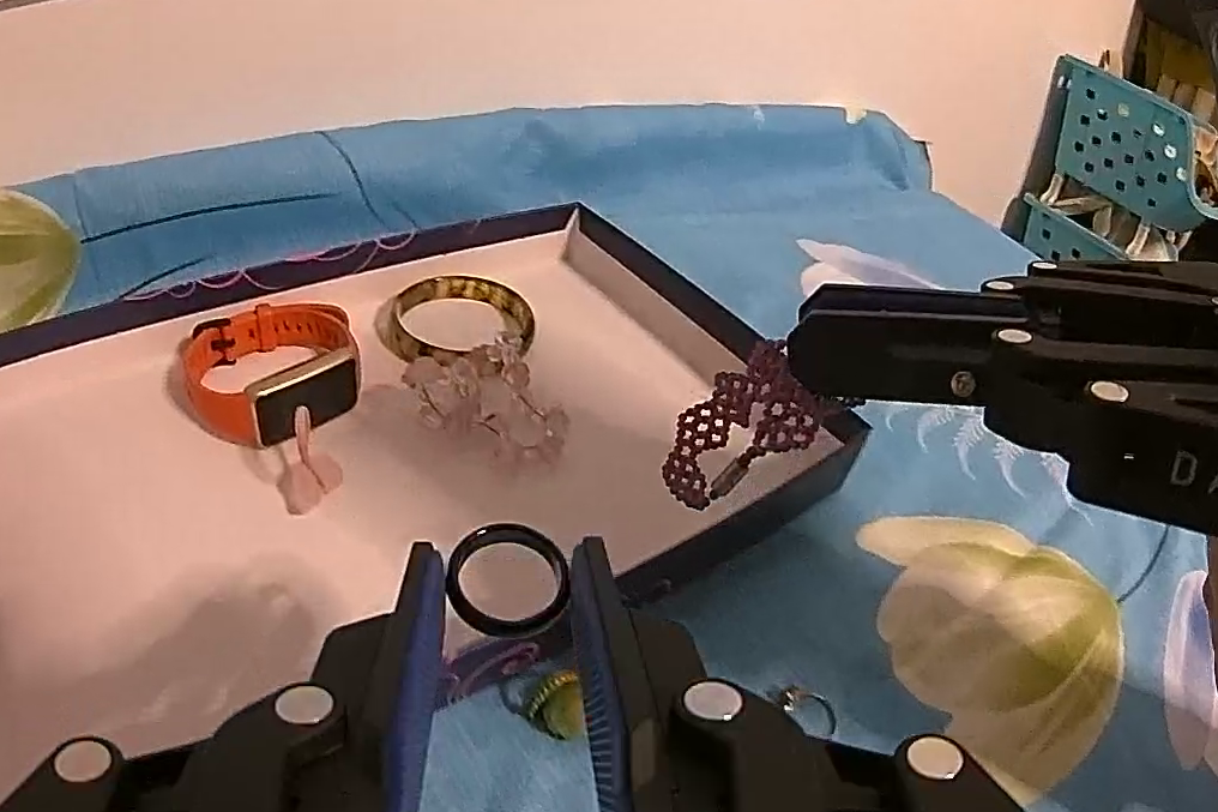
the orange watch distance from viewpoint = 9.3 inches
the orange watch width estimate = 2.5 inches
line length the orange watch at pixel x=259, y=416 to the blue flowered cloth at pixel x=892, y=584 = 8.9 inches
the blue flowered cloth depth = 8.9 inches
